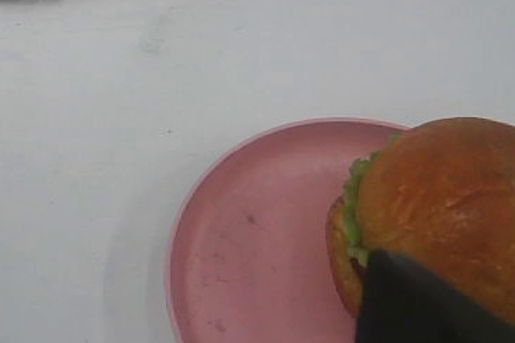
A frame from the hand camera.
The in-plane displacement between the gripper axis and the round pink plate at column 258, row 306 amounts to 5.7 centimetres to the right and 15.0 centimetres down.
The approach depth from the fingertips to the round pink plate at column 258, row 306 is about 20.8 centimetres.
The separation between the fingertips and the burger at column 473, row 212 measures 20.3 centimetres.
